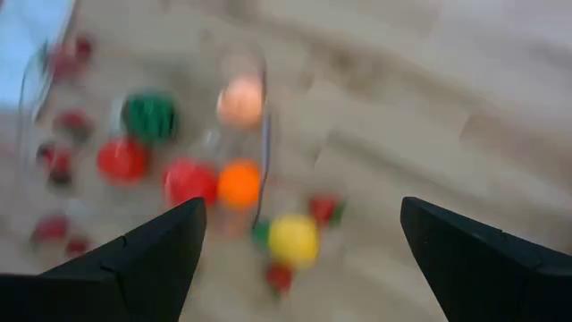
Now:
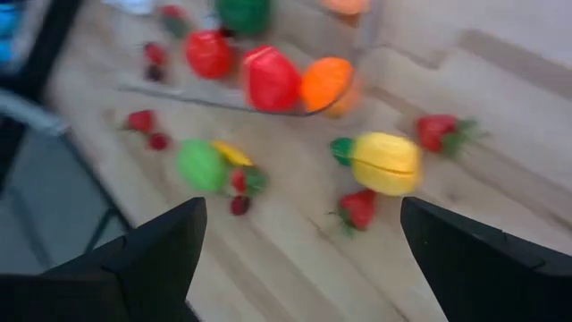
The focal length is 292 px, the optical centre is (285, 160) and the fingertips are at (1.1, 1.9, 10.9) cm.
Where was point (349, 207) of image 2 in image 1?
[274, 275]
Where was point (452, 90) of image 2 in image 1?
[329, 174]
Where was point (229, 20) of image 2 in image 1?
[138, 129]
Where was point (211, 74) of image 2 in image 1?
[125, 180]
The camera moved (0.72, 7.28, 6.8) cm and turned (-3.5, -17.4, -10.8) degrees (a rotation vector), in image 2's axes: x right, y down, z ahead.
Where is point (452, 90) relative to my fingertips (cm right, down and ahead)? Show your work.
Same point in image 1: (329, 174)
Lens distortion: small
With the camera's turn undone = (329, 174) rotated by (3.5, 17.4, 10.8) degrees = (424, 174)
Shift in y = 174 - 90 = 84 px
Pixels from centre = 174 - 160 = 14 px
Depth = (focal length * move down - pixels from centre * move ahead) / shift = (292 * 7.28 - 14 * 6.8) / 84 = (2125.76 - 95.2) / 84 = 2030.56 / 84 = 24.2 cm
Right of the camera: about 14.0 cm
Down from the camera: about -5.8 cm
Offset = (right, down, depth) - fingertips = (14.0, -5.8, 24.2) - (1.1, 1.9, 10.9) = (12.9, -7.7, 13.3) cm
If I closed now, would that point be between the fingertips? no
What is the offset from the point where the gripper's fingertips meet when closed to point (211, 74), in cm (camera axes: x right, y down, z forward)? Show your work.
Same point in image 1: (125, 180)
Lens distortion: small
With the camera's turn undone = (125, 180) rotated by (3.5, 17.4, 10.8) degrees = (227, 142)
Shift in y = 142 - 74 = 68 px
Pixels from centre = 142 - 160 = -18 px
Depth = (focal length * move down - pixels from centre * move ahead) / shift = (292 * 7.28 - (-18) * 6.8) / 68 = (2125.76 - (-122.4)) / 68 = 2248.16 / 68 = 33.1 cm
Right of the camera = (x - centre x) * depth / focal length = (211 - 285) * 33.1 / 292 = -8.4 cm
Down from the camera = (y - centre y) * depth / focal length = (74 - 160) * 33.1 / 292 = -9.7 cm
Offset = (right, down, depth) - fingertips = (-8.4, -9.7, 33.1) - (1.1, 1.9, 10.9) = (-9.5, -11.6, 22.2) cm
If I closed now, would that point be between the fingertips? no
